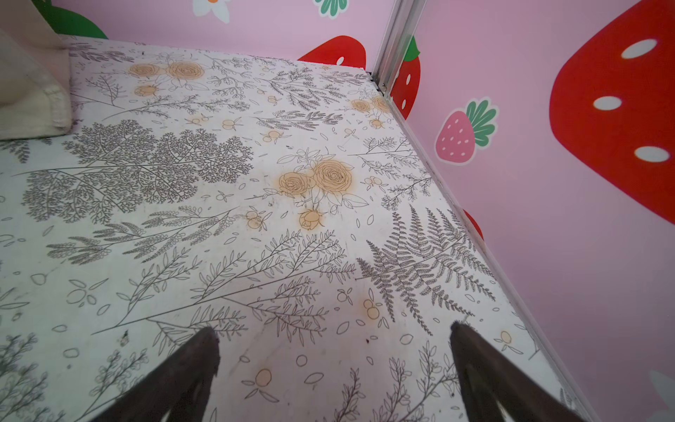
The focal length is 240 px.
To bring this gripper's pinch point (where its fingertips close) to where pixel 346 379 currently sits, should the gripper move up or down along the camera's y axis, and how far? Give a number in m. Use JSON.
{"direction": "down", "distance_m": 0.049}

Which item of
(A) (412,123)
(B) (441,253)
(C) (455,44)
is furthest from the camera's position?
(A) (412,123)

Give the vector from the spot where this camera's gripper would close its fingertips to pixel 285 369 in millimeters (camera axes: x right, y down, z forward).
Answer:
(-29, 41, 47)

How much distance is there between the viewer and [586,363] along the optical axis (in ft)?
0.628

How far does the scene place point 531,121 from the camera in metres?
0.238

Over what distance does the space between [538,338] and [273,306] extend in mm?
225

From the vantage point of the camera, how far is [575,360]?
0.647 feet

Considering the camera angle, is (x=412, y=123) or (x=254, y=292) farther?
(x=412, y=123)

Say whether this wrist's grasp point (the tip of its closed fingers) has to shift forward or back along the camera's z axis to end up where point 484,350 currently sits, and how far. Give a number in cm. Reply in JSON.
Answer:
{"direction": "back", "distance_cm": 1.8}

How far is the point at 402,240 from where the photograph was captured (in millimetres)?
219

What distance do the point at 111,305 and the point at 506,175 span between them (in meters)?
0.353

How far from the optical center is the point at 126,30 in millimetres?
311

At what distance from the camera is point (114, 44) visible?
29.2 cm

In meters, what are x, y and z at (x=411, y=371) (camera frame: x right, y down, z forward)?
(0.052, 0.102, 0.157)

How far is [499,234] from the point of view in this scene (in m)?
0.259

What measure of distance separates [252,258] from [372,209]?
0.387 feet

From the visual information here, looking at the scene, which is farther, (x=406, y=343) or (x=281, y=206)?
(x=281, y=206)

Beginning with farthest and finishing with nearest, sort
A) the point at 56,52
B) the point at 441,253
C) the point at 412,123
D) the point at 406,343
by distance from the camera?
the point at 412,123, the point at 56,52, the point at 441,253, the point at 406,343

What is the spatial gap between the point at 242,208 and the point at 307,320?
0.328 feet

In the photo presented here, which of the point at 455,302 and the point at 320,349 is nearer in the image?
the point at 320,349

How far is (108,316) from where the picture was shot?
136 mm

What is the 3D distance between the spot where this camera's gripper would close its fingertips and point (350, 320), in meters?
0.077

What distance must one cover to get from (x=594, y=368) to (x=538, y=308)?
0.048m

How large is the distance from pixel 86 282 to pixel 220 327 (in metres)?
0.084

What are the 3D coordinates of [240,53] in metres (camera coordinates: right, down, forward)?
(-0.145, -0.224, 0.371)

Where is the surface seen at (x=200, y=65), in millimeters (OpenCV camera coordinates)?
(-174, -172, 309)

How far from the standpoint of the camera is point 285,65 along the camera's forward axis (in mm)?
365
